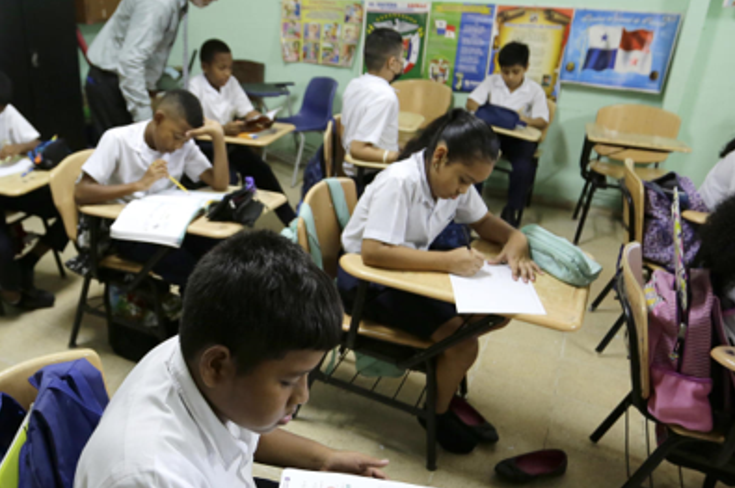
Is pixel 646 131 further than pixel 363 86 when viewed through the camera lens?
Yes

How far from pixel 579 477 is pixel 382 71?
7.54ft

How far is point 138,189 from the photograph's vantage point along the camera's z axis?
7.92 ft

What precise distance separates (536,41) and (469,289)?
145 inches

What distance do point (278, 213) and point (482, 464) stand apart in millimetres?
1697

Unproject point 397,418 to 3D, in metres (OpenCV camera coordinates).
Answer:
(0.10, 0.71, 2.47)

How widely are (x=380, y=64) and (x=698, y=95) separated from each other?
2.65 metres

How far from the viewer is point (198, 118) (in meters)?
2.50

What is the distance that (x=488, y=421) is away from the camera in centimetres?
249

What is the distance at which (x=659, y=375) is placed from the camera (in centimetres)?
180

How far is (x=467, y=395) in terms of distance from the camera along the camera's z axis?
2677mm

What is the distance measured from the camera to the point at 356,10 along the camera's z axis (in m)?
5.35

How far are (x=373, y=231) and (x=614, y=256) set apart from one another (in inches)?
114

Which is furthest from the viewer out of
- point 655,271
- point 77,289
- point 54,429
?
point 77,289

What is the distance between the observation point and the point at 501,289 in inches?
75.7

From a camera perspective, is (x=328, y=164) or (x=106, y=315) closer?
(x=106, y=315)

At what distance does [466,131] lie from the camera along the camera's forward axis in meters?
1.98

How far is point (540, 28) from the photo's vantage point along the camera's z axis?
4.95 meters

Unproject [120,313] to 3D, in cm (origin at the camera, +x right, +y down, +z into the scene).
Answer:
(-114, 32, 252)

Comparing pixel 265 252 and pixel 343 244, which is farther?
pixel 343 244

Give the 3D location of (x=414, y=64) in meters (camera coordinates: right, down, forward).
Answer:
(0.36, -1.57, 5.35)

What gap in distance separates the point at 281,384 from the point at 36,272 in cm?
316

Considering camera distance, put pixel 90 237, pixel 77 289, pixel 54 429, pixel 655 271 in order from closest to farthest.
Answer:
pixel 54 429 → pixel 655 271 → pixel 90 237 → pixel 77 289
